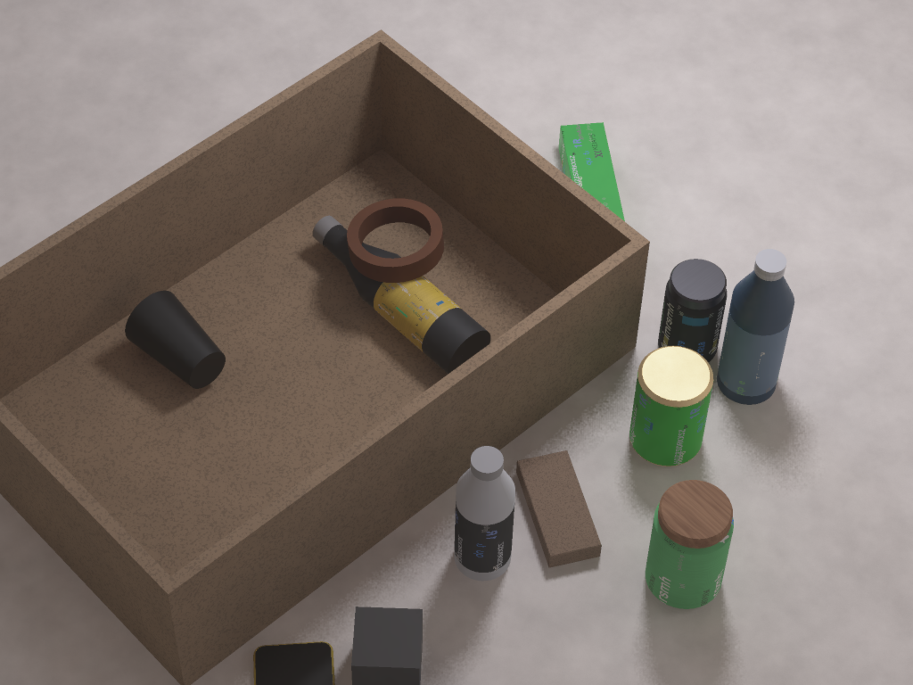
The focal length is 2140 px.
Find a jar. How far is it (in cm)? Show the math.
Position in the image: (689, 544)
Edge pixels: (650, 536), (727, 552)
Span in pixels = √((727 − 650)² + (552 − 536)²) = 79 px
Physical span ≈ 7.2 cm
Depth = focal length × physical span ÷ span in pixels = 2140 × 7.2 ÷ 79 = 195.0 cm
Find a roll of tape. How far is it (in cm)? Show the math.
Position in the image: (397, 265)
Edge pixels: (347, 246), (442, 235)
Span in pixels = √((442 − 347)² + (246 − 235)²) = 96 px
Physical span ≈ 9.9 cm
Depth = focal length × physical span ÷ span in pixels = 2140 × 9.9 ÷ 96 = 220.7 cm
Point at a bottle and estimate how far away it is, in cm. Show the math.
Position in the image: (484, 516)
Edge pixels: (456, 512), (514, 514)
Span in pixels = √((514 − 456)² + (514 − 512)²) = 58 px
Physical span ≈ 5.4 cm
Depth = focal length × physical span ÷ span in pixels = 2140 × 5.4 ÷ 58 = 199.2 cm
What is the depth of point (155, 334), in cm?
216.7
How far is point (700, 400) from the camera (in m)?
2.067
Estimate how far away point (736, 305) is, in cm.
209.9
